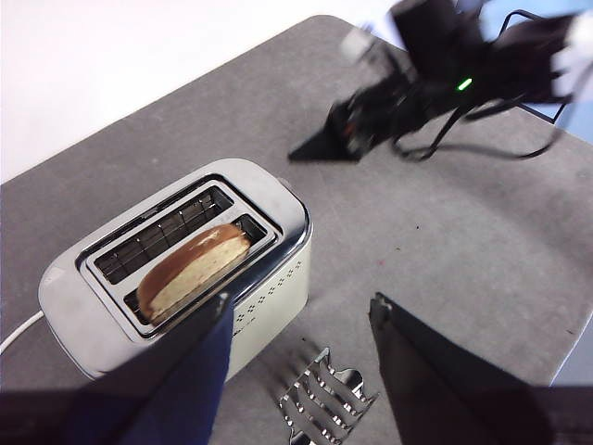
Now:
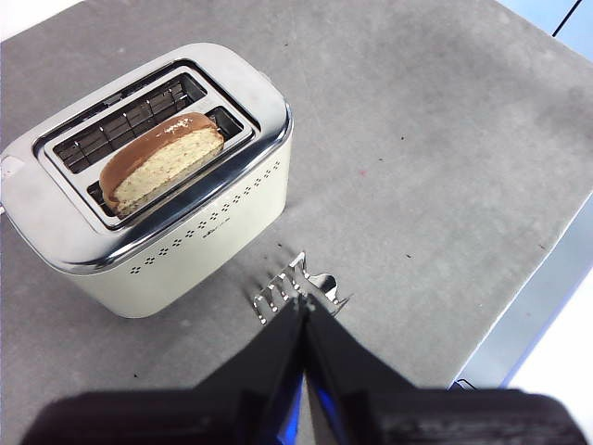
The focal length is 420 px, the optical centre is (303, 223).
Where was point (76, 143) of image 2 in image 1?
[115, 254]
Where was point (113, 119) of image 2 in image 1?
[149, 230]
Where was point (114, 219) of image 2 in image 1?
[148, 327]
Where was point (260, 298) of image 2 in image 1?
[286, 397]
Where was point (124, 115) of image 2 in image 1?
[159, 226]
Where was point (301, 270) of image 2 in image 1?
[326, 365]
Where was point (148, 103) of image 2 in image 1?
[181, 213]
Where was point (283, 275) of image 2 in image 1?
[308, 372]
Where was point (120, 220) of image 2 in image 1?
[154, 327]
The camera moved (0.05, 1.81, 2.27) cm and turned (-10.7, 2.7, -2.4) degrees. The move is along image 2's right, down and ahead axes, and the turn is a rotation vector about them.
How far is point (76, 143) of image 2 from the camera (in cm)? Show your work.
Same point in image 1: (115, 254)
Lens distortion: small
With the camera's turn undone = (115, 254) rotated by (10.7, -2.7, 2.4) degrees = (90, 167)
Parallax in y = 167 - 143 = 24 px
Pixels from centre = 167 - 223 = -56 px
Depth = (focal length · move down - pixels from centre · move ahead) / parallax = (420 · 1.81 - (-56) · 2.27) / 24 = (760.2 - (-127.12)) / 24 = 887.32 / 24 = 37.0 cm
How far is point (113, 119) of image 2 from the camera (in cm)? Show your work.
Same point in image 1: (149, 230)
Lens distortion: small
With the camera's turn undone = (149, 230) rotated by (10.7, -2.7, 2.4) degrees = (125, 143)
Parallax in y = 143 - 119 = 24 px
Pixels from centre = 143 - 223 = -80 px
Depth = (focal length · move down - pixels from centre · move ahead) / parallax = (420 · 1.81 - (-80) · 2.27) / 24 = (760.2 - (-181.6)) / 24 = 941.8 / 24 = 39.2 cm
